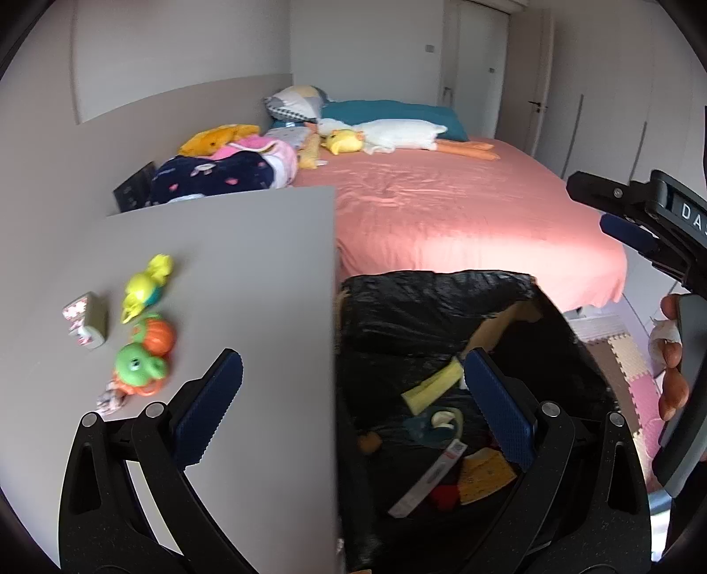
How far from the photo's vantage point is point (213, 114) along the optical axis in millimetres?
798

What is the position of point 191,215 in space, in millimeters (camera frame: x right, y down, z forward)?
(-245, -99, 344)

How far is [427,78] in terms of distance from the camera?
7.368 feet

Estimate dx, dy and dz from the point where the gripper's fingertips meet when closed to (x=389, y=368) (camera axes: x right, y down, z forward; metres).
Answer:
(0.056, 0.108, 0.304)

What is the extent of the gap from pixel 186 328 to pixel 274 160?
0.728 meters

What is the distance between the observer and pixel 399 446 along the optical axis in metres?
0.386

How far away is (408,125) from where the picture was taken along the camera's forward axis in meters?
1.388

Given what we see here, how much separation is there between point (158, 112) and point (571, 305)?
1.823 metres

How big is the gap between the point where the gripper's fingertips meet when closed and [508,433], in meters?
0.082

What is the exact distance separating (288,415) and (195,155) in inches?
29.44

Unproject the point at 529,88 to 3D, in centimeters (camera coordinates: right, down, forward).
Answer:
(172.3, -192.4, 177.7)

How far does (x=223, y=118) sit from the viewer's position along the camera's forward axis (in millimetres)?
891

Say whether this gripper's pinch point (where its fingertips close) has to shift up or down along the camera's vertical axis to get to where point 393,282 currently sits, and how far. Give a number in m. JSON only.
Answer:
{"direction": "up", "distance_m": 0.033}

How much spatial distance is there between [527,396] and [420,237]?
0.794 metres

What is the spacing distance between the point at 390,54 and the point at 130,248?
9.683ft

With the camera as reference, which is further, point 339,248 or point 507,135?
point 507,135

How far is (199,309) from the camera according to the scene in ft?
0.720

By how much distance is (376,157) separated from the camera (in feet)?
4.291

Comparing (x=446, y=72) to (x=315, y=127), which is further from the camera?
(x=446, y=72)

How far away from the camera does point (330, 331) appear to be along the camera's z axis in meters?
0.210

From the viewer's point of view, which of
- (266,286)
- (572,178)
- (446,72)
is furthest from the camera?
(446,72)

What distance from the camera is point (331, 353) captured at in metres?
0.196

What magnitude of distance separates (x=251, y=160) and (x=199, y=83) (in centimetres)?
55.1

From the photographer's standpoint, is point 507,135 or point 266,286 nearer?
point 266,286

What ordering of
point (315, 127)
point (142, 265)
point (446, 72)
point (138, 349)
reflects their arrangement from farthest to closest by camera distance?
point (446, 72)
point (315, 127)
point (142, 265)
point (138, 349)

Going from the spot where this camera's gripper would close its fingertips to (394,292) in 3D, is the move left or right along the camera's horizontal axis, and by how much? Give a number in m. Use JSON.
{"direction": "right", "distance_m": 0.055}

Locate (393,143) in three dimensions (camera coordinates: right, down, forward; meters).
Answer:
(0.210, -0.785, 1.397)
